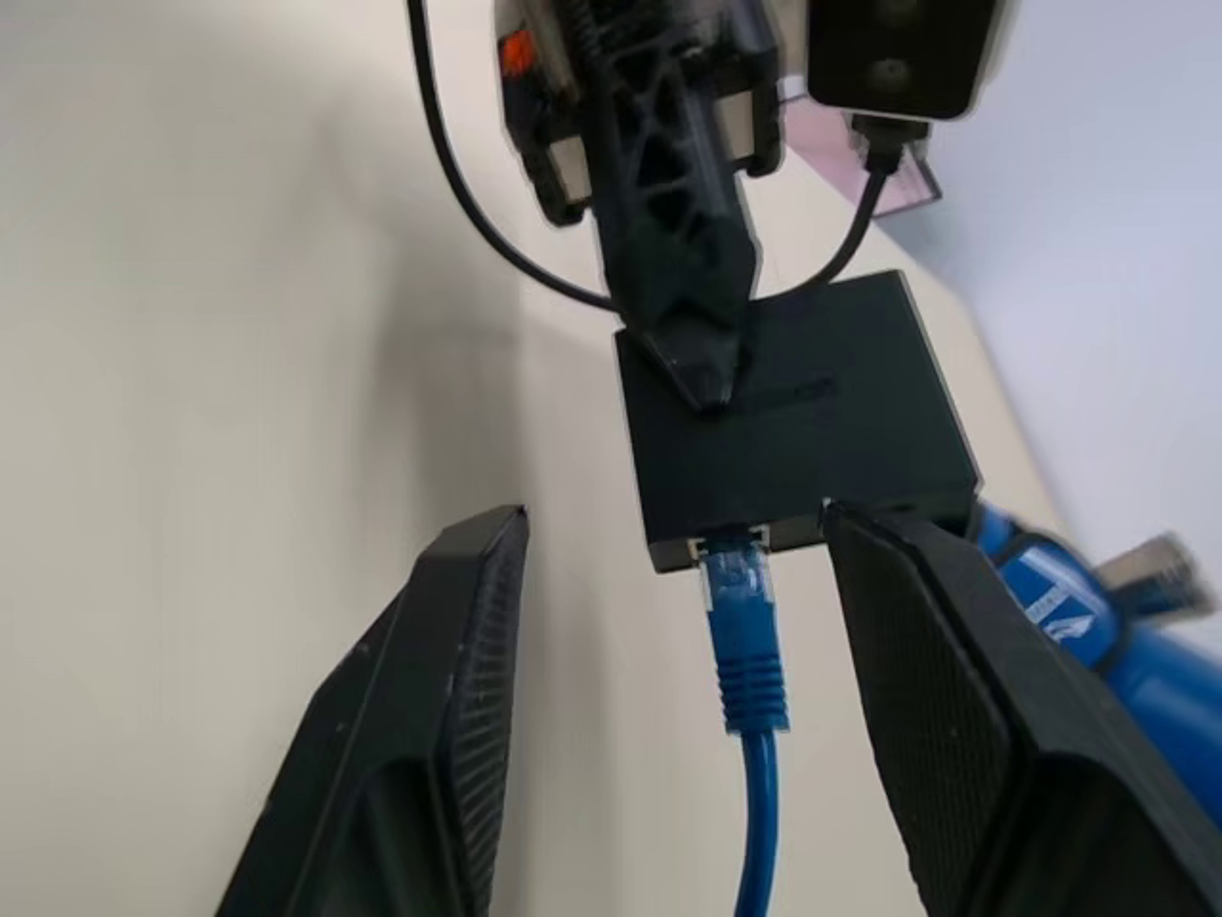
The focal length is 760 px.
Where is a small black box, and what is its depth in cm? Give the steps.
Pixel: (842, 411)
Endpoints: (635, 449), (948, 397)
Span in pixels = sqrt((948 - 635)^2 + (449 - 397)^2) = 317 px
Actual span: about 5.6 cm
Distance from the camera = focal length * actual span / span in pixels = 760 * 5.6 / 317 = 13.4 cm
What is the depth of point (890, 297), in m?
0.140
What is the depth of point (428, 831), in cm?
6.3
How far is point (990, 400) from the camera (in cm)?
77.6
